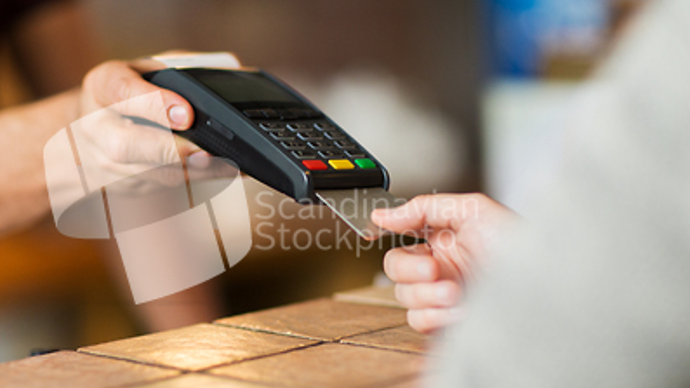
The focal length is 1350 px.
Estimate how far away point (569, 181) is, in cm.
61.5
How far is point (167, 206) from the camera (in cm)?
130.7
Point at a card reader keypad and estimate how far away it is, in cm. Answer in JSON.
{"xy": [313, 141], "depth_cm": 93.3}
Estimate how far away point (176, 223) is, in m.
1.321
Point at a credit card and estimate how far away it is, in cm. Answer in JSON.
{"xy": [360, 207], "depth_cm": 91.4}
